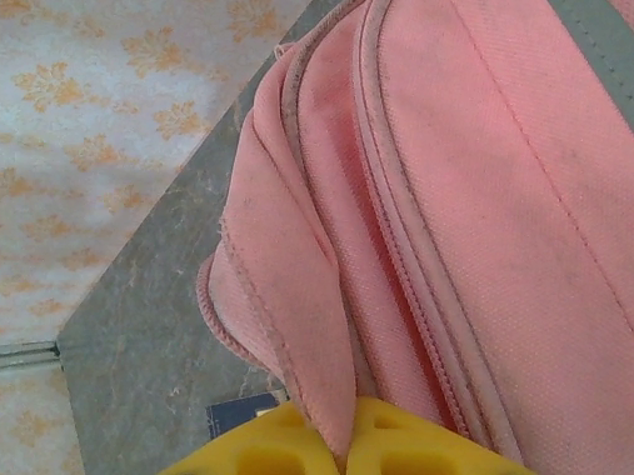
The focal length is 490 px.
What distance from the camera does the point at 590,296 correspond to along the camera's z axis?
0.094 m

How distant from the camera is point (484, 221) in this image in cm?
10.0

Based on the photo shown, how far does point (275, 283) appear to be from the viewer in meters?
0.086

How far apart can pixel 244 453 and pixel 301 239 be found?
1.54 inches

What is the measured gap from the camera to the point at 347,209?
0.346 ft

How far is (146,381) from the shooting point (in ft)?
2.044

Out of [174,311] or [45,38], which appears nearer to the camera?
[45,38]

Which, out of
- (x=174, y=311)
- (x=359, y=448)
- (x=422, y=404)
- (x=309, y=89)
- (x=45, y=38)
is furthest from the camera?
(x=174, y=311)

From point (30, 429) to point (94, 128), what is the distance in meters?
0.571

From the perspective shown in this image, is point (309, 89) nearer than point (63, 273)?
Yes

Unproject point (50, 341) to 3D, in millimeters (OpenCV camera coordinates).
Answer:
(-460, 181, 871)

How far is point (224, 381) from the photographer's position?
515mm

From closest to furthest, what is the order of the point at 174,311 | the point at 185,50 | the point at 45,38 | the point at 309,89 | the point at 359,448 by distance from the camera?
the point at 359,448 → the point at 309,89 → the point at 45,38 → the point at 185,50 → the point at 174,311

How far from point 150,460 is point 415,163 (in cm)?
62.6

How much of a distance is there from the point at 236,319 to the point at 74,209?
1.863ft

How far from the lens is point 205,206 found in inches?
21.65

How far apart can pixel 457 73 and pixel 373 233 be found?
43mm

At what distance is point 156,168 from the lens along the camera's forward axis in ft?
1.898

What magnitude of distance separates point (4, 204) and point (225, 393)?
312mm

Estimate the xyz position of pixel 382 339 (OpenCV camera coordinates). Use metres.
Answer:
(0.013, 0.020, 0.096)

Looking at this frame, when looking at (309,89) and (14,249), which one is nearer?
(309,89)

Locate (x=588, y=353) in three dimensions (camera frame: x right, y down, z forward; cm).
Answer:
(5.3, 2.3, 9.1)

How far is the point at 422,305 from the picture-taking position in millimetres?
98
